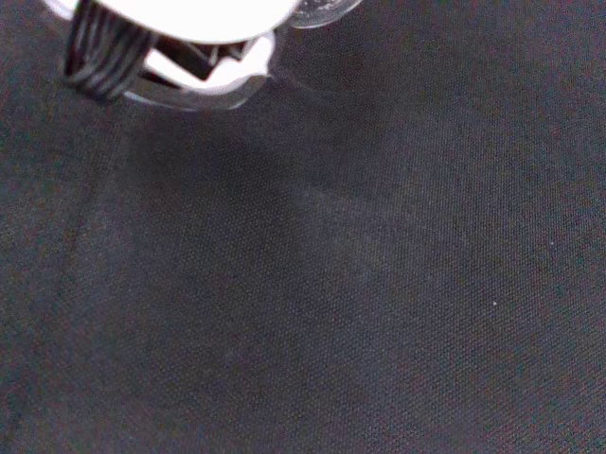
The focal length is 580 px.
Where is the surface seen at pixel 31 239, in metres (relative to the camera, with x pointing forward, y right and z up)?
(0.118, -0.055, -0.002)

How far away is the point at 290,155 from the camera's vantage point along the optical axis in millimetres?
140

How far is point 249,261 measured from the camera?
0.13 metres

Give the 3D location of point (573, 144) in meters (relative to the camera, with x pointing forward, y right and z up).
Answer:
(0.164, 0.075, 0.024)

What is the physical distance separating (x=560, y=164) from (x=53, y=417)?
0.14 m

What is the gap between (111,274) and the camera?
11.9 cm

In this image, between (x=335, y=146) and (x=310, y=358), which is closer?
(x=310, y=358)

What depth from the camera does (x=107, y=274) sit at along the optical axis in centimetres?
11.9

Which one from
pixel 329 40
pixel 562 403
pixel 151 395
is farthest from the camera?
pixel 329 40

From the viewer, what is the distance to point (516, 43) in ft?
0.57

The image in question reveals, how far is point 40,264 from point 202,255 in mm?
32

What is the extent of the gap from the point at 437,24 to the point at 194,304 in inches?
4.24

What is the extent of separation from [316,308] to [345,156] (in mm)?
40

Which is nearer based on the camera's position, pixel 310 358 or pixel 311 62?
pixel 310 358

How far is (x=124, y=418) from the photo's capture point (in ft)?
0.36

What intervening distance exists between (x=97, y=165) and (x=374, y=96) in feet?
0.23

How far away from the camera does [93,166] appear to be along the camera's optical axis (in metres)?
0.13

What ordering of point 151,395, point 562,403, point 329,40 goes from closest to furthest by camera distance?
point 151,395 → point 562,403 → point 329,40

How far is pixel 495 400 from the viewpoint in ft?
0.42

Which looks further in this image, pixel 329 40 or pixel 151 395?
pixel 329 40

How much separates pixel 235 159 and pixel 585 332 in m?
0.09

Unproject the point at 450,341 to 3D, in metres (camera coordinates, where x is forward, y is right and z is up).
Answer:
(0.132, 0.033, -0.026)

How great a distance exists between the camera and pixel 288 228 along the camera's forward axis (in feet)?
0.43
